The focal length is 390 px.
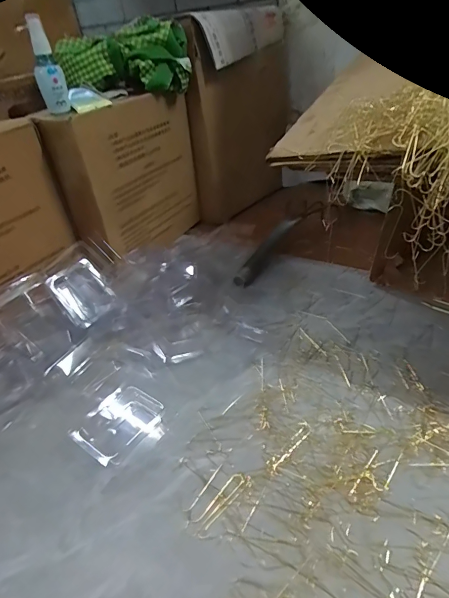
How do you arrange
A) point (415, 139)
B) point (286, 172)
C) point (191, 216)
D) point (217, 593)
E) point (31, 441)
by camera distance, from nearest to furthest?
point (217, 593) → point (415, 139) → point (31, 441) → point (191, 216) → point (286, 172)

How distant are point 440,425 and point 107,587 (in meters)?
0.337

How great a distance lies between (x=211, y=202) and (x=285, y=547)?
678 millimetres

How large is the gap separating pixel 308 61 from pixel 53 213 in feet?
2.403

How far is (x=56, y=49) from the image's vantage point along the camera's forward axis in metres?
0.659

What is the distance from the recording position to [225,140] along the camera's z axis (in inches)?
31.88

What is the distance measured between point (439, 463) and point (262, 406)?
6.94 inches

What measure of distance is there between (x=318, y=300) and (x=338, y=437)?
24.5cm

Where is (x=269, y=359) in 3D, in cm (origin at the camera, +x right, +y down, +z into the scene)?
(5.7, 7.6, 49.7)

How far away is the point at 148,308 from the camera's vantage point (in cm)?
58.2

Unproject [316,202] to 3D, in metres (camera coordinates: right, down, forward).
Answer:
(0.191, -0.201, 0.814)

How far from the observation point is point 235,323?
567 millimetres

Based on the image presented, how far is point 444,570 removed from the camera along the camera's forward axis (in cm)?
29.5

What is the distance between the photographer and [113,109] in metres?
0.606

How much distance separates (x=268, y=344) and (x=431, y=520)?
260 mm

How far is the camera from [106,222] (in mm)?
638

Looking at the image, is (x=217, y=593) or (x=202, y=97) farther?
(x=202, y=97)

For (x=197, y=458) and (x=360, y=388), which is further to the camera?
(x=360, y=388)

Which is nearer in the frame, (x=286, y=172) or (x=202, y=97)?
(x=202, y=97)

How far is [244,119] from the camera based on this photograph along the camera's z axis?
33.11 inches

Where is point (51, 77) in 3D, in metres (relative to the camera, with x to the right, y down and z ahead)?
(-0.251, -0.321, 0.568)

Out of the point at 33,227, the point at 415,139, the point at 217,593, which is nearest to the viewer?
the point at 217,593

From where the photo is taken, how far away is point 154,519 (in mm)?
348
